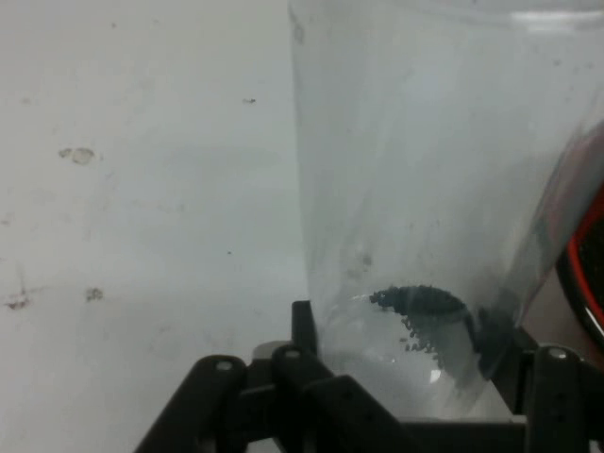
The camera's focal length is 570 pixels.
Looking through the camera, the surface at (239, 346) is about twenty-five centimetres away.
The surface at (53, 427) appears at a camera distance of twenty-three centimetres.
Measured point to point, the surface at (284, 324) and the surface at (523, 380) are thirteen centimetres apart.
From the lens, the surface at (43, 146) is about thirty-three centimetres away.
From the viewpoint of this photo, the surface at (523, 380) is fifteen centimetres away.
